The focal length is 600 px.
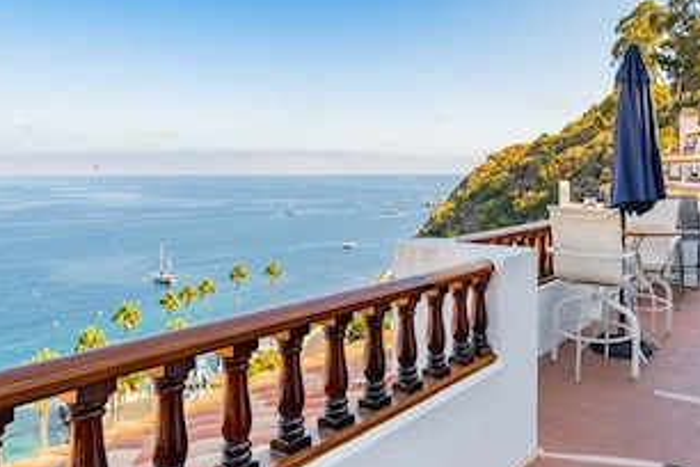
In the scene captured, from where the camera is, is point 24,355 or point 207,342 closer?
point 207,342

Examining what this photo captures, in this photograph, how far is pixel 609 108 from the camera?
31366mm

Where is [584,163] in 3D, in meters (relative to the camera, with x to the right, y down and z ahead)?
(12.41, -3.67, 29.68)

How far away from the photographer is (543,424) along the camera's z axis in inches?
146

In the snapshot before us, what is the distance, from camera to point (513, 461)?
3.13 metres

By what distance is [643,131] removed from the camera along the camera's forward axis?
4.42m

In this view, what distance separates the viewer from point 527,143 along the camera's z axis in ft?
129

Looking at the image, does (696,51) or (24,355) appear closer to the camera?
(24,355)

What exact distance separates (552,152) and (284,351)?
34.7 meters

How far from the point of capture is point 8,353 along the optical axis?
79.4 ft

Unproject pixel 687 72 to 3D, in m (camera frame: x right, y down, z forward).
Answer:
(18.72, -8.91, 29.89)

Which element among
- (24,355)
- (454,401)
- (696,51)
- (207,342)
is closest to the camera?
(207,342)

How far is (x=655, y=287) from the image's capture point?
7.19m

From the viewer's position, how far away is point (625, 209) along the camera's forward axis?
4432mm

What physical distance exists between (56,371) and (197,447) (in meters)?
1.22

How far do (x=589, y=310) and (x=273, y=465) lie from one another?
3.99 metres

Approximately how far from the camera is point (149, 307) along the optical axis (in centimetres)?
3827

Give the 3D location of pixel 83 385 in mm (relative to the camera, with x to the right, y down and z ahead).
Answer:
(-604, 347, 1592)

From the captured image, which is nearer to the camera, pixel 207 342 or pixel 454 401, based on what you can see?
pixel 207 342

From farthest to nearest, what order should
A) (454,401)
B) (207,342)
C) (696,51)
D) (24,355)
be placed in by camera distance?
(696,51), (24,355), (454,401), (207,342)

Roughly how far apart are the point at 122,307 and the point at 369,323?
2479 cm

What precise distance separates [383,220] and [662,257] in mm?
56381

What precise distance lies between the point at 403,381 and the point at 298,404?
595 mm
